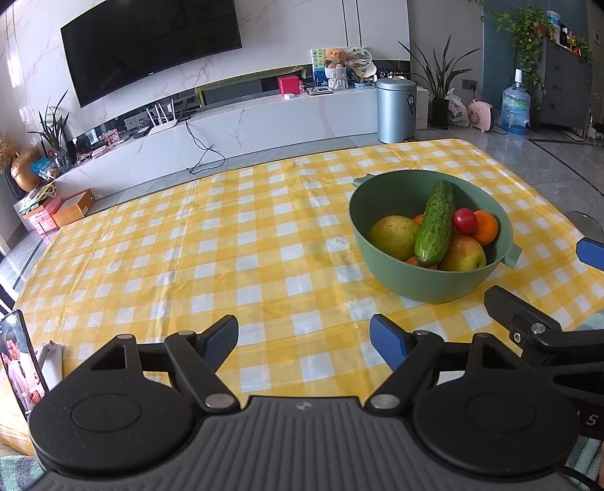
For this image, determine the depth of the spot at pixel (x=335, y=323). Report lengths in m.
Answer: About 0.297 m
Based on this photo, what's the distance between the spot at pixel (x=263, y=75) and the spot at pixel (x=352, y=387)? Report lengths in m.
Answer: About 1.957 m
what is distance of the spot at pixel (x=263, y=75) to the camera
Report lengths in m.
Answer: About 1.638 m
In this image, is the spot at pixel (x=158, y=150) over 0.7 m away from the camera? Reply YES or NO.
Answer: YES
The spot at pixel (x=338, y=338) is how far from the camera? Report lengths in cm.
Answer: About 28.3 cm
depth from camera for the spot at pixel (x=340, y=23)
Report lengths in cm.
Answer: About 142.7 cm
